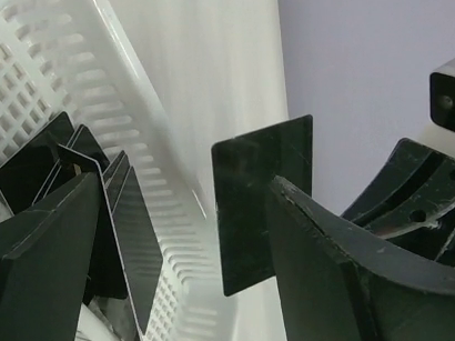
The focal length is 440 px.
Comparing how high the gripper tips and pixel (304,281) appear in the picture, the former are higher.
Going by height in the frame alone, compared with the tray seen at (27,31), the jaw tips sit lower.
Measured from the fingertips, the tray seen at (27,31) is 4 inches away.
